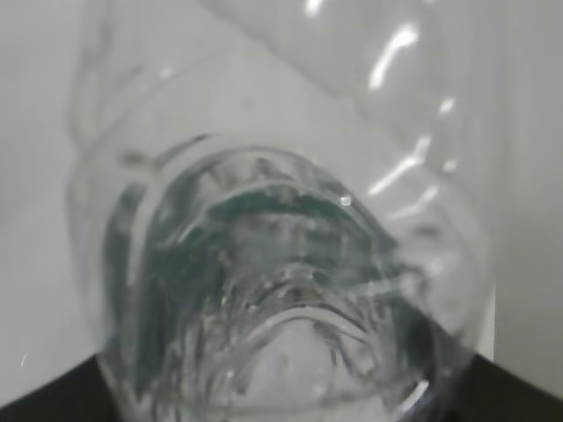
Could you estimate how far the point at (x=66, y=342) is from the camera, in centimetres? 27.9 centimetres or so.
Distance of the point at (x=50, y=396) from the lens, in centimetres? 6.5 centimetres.
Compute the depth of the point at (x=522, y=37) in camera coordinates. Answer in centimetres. 39.2 centimetres.
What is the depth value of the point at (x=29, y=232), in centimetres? About 30.4 centimetres.
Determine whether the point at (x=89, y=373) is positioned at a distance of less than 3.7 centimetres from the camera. nope
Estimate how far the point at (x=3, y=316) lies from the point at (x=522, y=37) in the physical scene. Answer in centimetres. About 46.3 centimetres apart.
